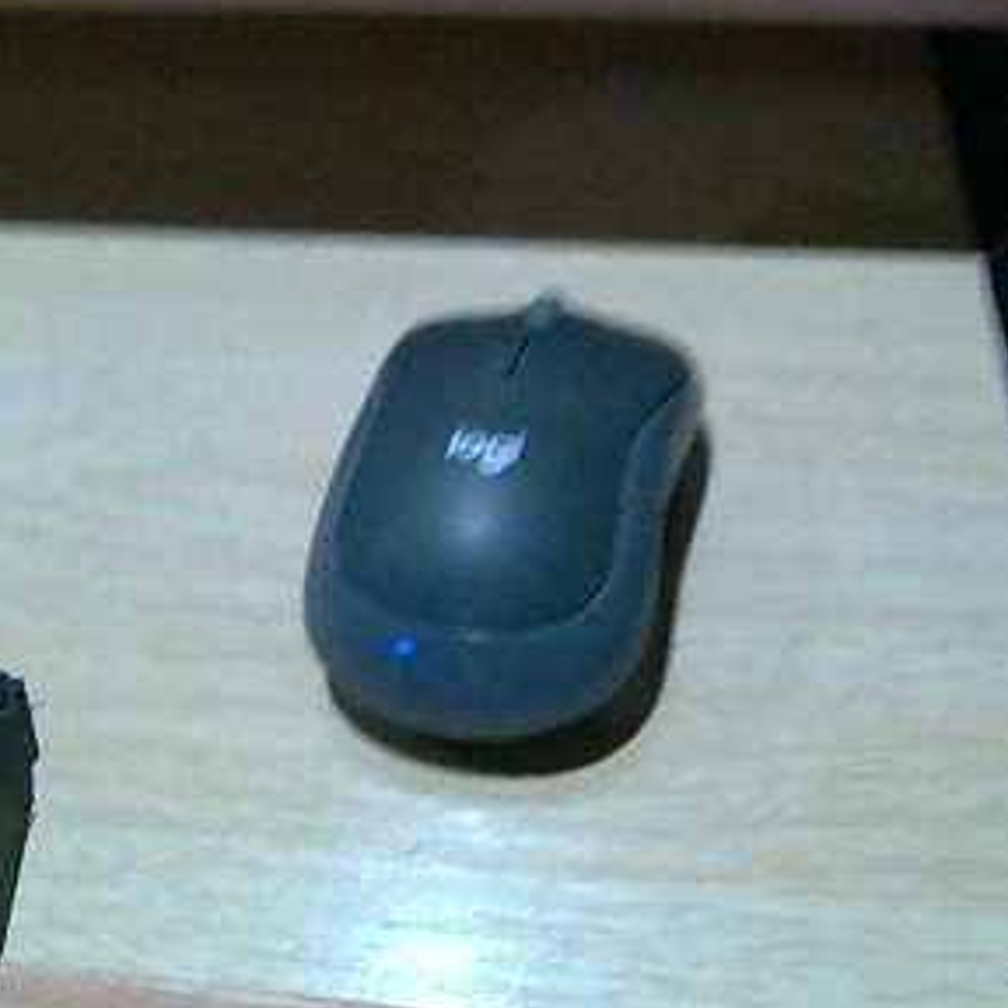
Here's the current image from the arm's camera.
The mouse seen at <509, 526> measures 0.06 meters across.
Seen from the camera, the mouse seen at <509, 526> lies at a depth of 0.22 meters.
